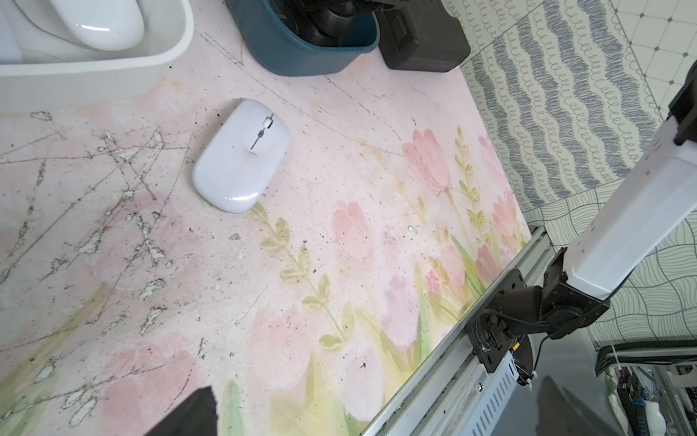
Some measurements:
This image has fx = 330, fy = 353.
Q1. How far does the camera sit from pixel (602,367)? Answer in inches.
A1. 26.2

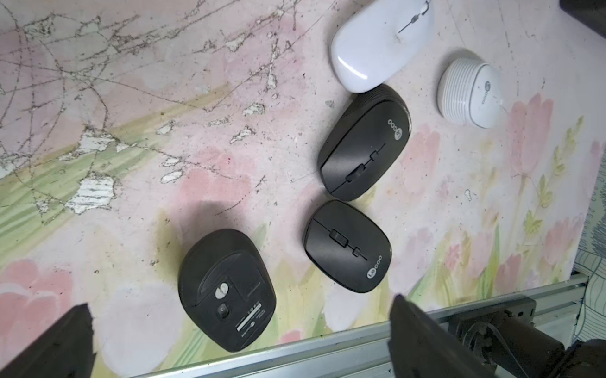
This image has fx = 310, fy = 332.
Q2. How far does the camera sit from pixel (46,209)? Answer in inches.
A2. 6.2

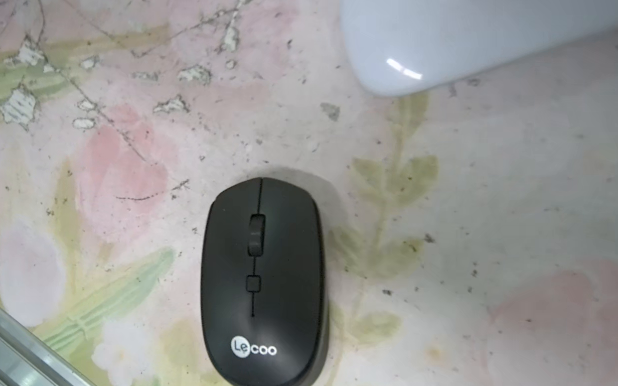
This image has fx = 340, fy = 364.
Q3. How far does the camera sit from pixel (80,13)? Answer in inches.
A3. 6.9

